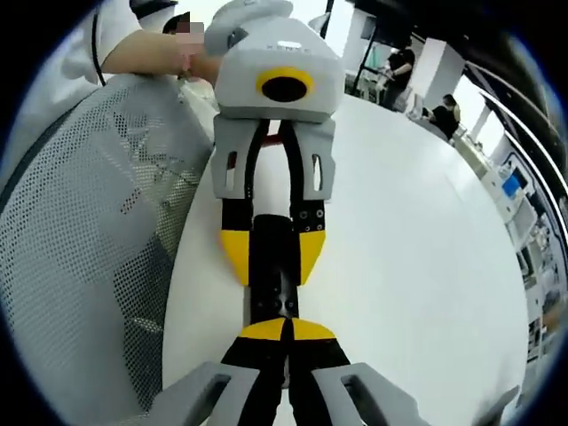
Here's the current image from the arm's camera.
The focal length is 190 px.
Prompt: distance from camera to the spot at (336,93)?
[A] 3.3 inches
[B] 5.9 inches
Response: [A]

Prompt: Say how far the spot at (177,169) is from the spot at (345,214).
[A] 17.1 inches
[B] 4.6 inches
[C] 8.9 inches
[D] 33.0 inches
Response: [C]

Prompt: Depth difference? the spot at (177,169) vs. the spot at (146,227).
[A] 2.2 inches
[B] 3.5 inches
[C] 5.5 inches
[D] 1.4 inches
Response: [D]

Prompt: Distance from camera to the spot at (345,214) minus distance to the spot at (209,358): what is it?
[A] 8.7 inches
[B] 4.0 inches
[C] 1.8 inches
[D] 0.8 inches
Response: [B]

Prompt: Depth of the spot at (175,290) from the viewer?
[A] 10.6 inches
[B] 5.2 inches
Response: [B]

